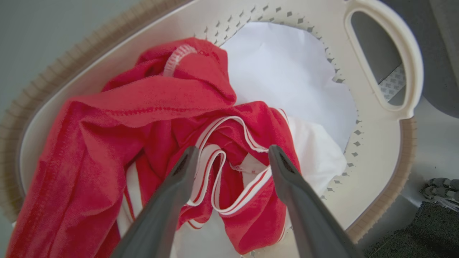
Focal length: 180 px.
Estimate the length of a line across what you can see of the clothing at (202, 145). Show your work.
True size ≈ 19.3 cm
Edge pixels: (43, 151), (292, 142)
Apparent size = √((292 − 43)² + (151 − 142)²) = 249 px
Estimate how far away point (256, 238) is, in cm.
16.1
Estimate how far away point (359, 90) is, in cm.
18.0
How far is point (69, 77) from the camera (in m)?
0.113
